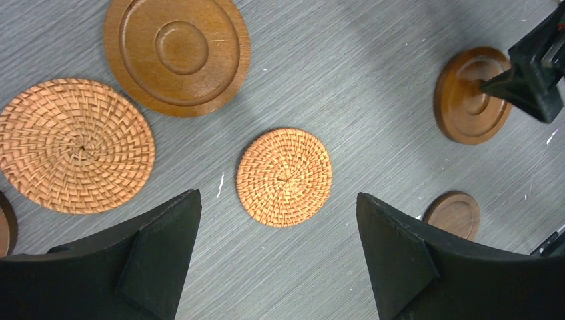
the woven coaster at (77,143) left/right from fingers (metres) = left by 0.16
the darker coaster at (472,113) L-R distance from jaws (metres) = right by 0.22
